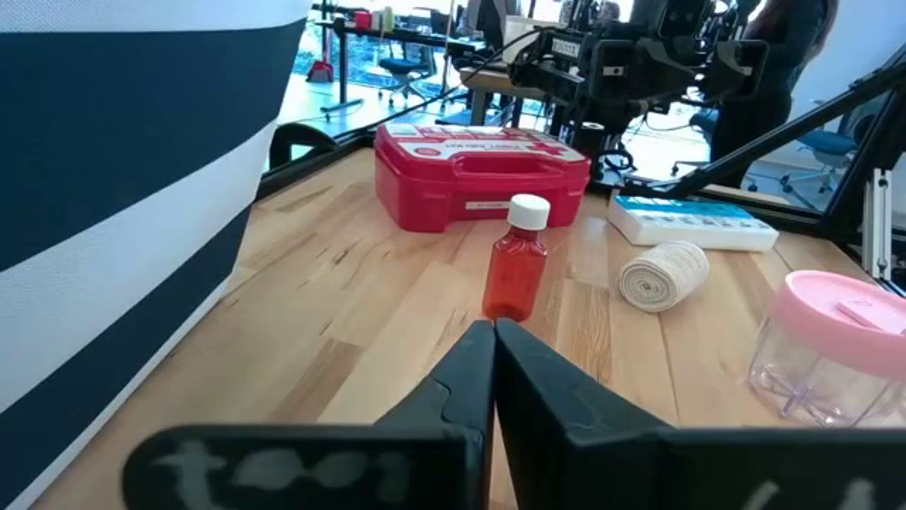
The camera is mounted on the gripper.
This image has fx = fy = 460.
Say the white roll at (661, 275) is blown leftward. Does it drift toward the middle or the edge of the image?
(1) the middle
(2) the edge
(1) the middle
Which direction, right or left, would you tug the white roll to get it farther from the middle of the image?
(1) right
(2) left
(1) right
